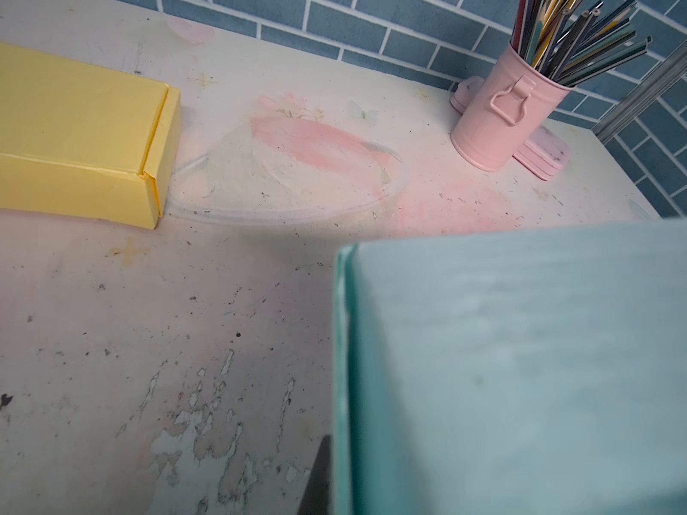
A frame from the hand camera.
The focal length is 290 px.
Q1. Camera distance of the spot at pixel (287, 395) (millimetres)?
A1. About 192 mm.

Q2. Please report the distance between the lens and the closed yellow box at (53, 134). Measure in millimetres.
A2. About 192 mm from the camera.

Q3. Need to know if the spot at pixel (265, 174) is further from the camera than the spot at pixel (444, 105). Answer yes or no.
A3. No.

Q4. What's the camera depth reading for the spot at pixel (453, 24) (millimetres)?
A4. It's 486 mm away.

